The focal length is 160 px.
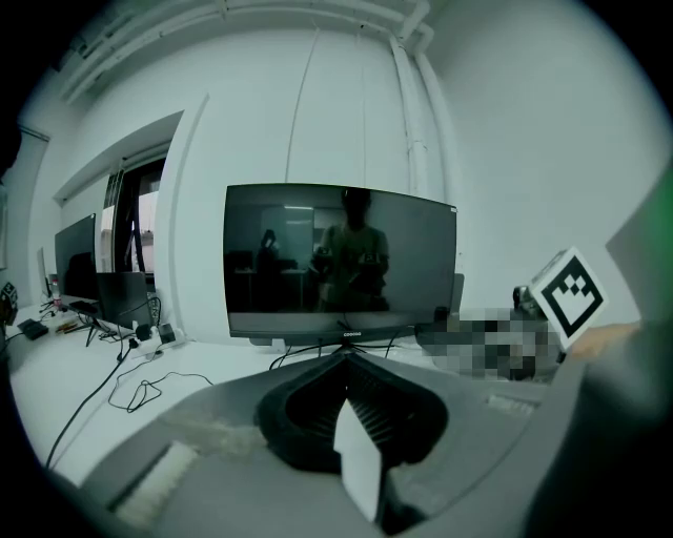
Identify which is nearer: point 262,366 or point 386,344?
point 262,366

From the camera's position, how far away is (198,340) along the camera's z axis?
426 millimetres

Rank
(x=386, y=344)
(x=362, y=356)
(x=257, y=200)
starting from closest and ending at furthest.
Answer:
(x=362, y=356) < (x=257, y=200) < (x=386, y=344)

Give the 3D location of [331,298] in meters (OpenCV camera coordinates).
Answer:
(-0.018, 0.064, 0.361)

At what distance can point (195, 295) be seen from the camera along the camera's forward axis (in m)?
0.48

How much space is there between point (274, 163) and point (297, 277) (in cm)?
46.7

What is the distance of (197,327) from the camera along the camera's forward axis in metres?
0.49

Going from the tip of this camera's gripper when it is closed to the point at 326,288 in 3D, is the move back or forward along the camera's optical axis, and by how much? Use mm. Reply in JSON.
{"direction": "forward", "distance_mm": 247}

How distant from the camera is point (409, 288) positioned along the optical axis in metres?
0.39

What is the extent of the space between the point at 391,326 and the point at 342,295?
0.16m

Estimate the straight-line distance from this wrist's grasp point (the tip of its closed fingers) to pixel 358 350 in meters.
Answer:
0.38

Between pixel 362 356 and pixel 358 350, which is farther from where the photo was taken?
pixel 358 350

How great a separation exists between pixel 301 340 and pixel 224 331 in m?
0.33

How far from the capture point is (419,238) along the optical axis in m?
0.38

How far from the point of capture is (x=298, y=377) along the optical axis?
0.07 metres

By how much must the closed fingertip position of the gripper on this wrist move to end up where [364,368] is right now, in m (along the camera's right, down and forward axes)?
(0.006, 0.003, -0.027)

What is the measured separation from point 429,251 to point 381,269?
0.483 feet

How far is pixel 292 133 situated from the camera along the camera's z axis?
495 mm

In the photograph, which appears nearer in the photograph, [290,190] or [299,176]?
[290,190]

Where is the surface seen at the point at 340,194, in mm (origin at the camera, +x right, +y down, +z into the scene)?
(1, -172, 336)

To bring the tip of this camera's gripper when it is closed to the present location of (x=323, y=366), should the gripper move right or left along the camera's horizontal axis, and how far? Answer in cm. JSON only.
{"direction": "left", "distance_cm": 1.7}

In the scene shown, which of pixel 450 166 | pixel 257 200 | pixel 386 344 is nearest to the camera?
pixel 257 200

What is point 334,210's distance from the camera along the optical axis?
33.9 cm

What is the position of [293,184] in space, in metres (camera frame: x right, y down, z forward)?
(-0.102, -0.194, 0.319)

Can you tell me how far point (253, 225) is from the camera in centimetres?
31.6

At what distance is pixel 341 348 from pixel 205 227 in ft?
2.08

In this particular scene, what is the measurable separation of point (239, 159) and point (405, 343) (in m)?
0.91
